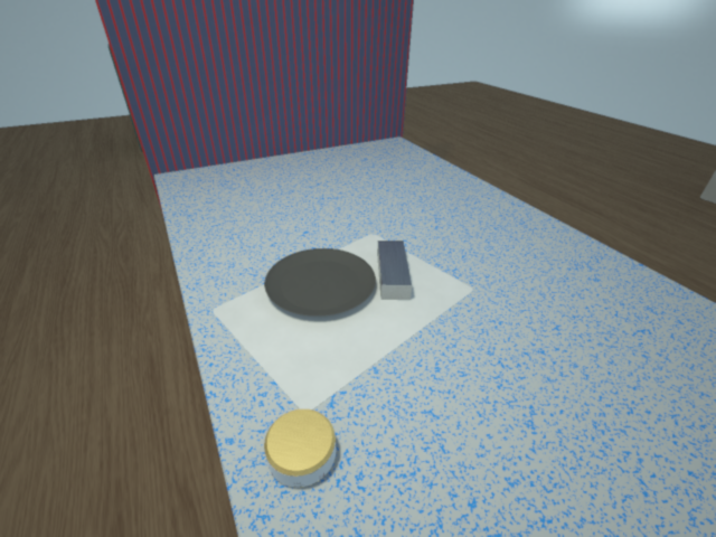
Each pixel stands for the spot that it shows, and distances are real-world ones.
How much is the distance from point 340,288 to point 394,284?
107 millimeters.

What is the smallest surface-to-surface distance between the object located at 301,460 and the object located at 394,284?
272 millimeters.

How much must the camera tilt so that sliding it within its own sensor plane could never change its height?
54°.

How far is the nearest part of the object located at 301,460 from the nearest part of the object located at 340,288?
187 millimeters.

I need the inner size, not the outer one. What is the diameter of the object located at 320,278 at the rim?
207 millimeters.

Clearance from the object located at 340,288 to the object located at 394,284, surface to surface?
8 millimeters.

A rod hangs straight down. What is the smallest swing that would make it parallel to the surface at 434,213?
90°.

